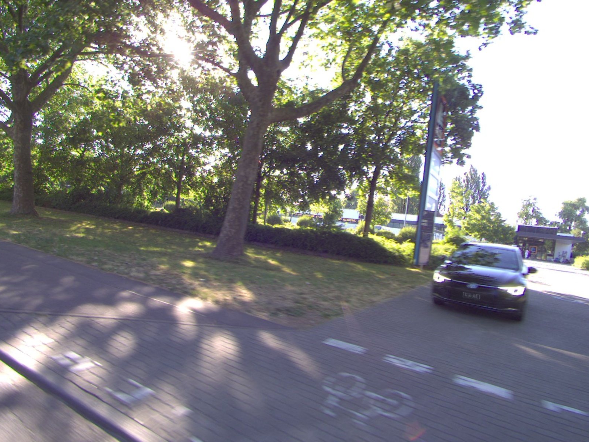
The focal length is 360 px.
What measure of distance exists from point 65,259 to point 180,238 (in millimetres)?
9992

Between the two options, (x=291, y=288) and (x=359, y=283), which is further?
(x=359, y=283)

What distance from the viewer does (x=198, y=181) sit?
29.4m

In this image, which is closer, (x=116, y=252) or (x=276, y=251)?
(x=116, y=252)

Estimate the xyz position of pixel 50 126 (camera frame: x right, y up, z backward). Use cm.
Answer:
(-2223, 824, -3294)

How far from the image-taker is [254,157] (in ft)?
36.8

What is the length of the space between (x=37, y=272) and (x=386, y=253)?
12985mm

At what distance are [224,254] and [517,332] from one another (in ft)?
25.0

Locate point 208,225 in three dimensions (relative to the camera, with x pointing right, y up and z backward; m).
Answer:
(-5.03, -0.28, -21.01)

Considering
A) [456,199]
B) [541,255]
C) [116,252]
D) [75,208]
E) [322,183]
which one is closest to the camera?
[116,252]

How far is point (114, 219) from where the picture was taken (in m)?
25.6

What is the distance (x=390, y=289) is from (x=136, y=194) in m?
23.7

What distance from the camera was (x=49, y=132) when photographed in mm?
30577

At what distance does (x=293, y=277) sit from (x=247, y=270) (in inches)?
52.3

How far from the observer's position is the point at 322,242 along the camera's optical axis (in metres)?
17.4

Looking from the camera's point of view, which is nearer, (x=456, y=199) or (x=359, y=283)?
(x=359, y=283)

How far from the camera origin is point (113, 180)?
29.5 meters

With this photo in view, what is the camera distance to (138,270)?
299 inches

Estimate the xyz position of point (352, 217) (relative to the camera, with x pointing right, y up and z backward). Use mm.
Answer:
(12536, 793, -79133)

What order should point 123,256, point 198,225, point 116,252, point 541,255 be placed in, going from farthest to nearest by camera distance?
1. point 541,255
2. point 198,225
3. point 116,252
4. point 123,256

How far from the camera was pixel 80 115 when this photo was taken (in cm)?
3058

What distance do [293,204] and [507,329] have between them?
16620 millimetres

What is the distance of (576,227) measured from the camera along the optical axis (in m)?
80.7
